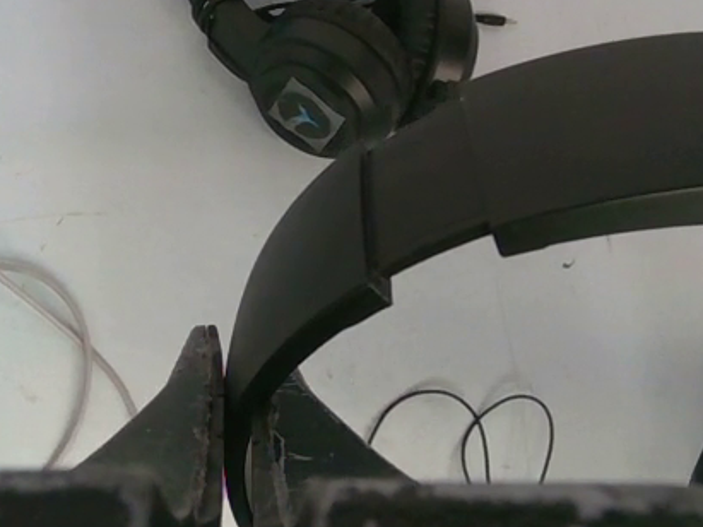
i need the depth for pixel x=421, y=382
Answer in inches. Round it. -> 20 in.
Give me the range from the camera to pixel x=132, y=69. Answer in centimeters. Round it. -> 46 cm.
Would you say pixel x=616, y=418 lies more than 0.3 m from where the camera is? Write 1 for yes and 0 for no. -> 1
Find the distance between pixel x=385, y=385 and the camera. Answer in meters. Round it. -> 0.50 m.
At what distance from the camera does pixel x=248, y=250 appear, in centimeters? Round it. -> 48 cm.
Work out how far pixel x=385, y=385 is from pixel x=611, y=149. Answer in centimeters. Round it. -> 44 cm.
